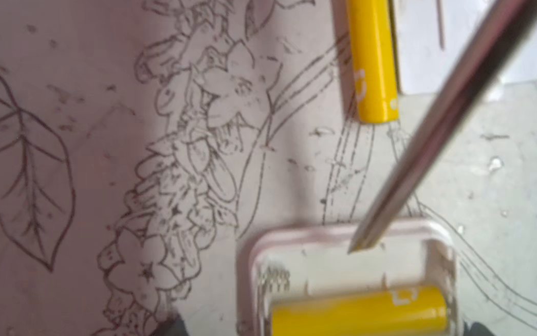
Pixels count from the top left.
What depth does the camera see the surface at 212,313 at? Answer in a sentence. I'd say 10.3 cm.
What depth does the camera see the surface at 78,69 at? Answer in a sentence. I'd say 9.9 cm.
What depth does the camera see the surface at 300,37 at? Answer in a sentence. I'd say 9.1 cm.
What depth does the camera see the surface at 82,289 at? Answer in a sentence. I'd say 10.7 cm.
